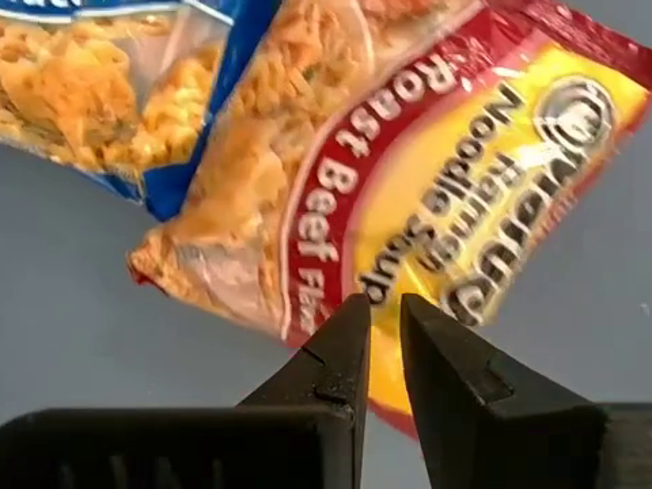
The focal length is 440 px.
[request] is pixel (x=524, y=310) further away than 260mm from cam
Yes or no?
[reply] no
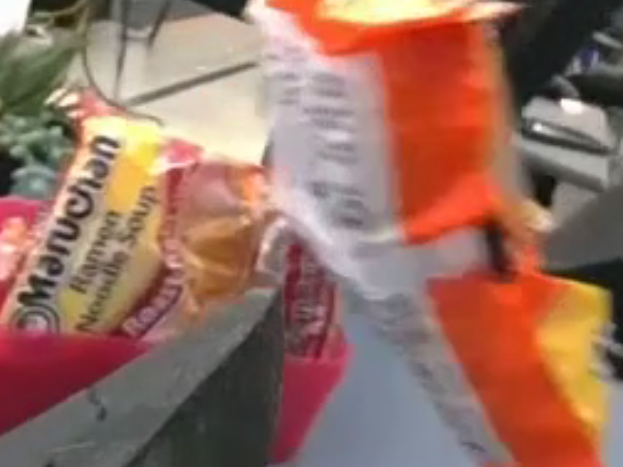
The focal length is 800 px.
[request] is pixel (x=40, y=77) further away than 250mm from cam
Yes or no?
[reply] yes
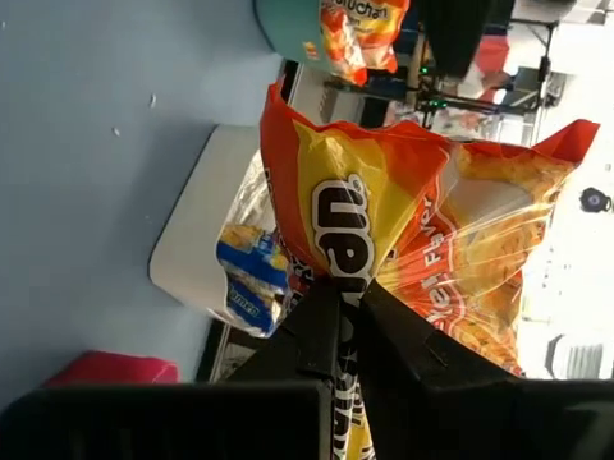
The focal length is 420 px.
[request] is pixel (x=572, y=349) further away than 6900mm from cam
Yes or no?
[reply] no
